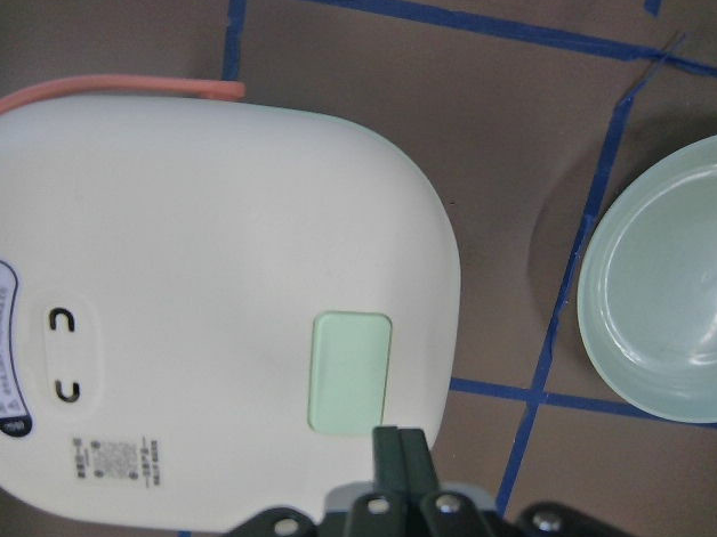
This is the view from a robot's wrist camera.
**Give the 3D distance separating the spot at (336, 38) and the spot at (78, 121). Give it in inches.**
Estimated: 7.8 inches.

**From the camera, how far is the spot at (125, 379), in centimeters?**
The spot at (125, 379) sits about 17.3 centimeters away.

